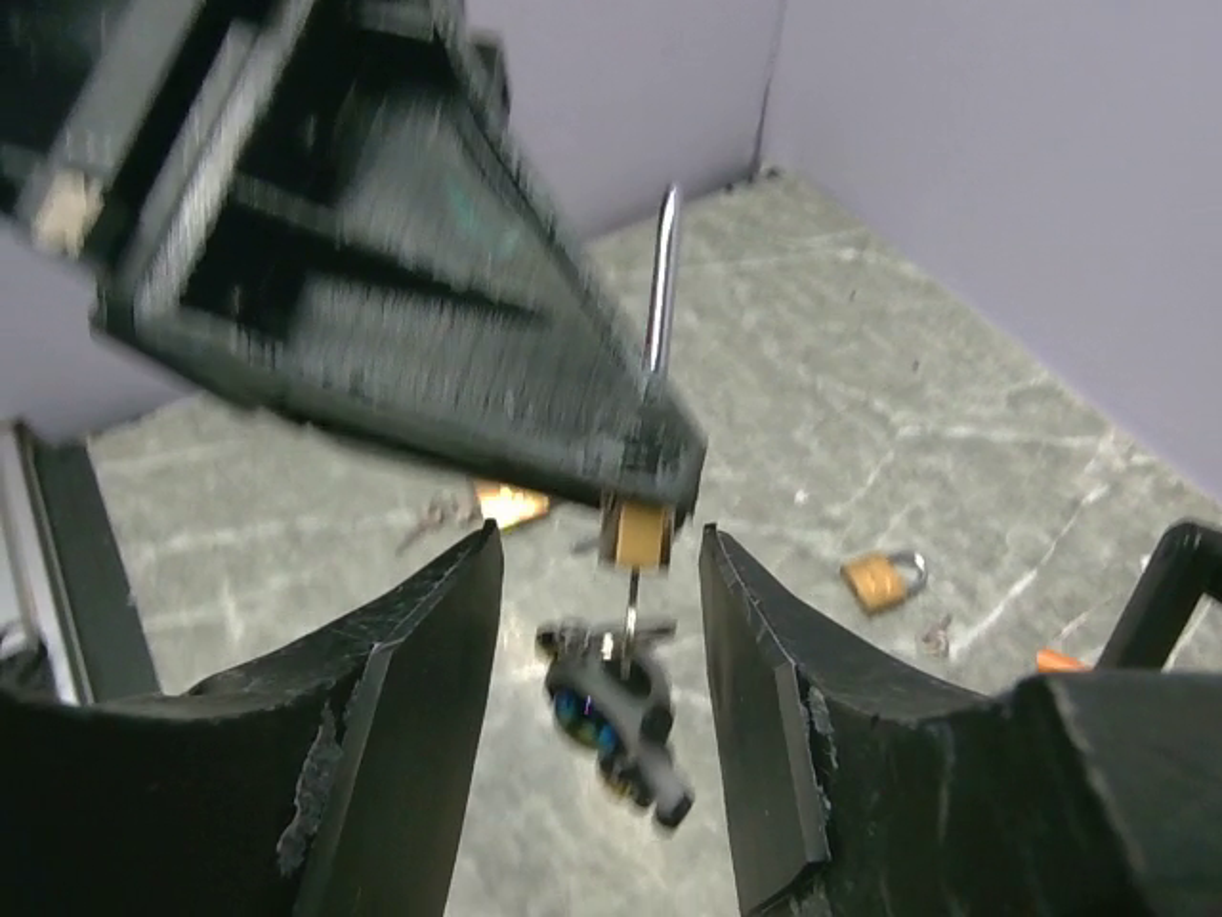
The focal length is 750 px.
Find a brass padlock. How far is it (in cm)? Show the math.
Position in the image: (884, 581)
Opposite edges: (875, 552), (900, 602)
Size in the image = sqrt((900 - 875)^2 + (602 - 552)^2) = 56 px
Actual size: about 3.7 cm
Distance = focal length * actual size / size in the image = 750 * 3.7 / 56 = 49.6 cm
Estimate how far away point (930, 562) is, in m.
0.531
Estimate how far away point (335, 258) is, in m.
0.119
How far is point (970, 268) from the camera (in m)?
0.679
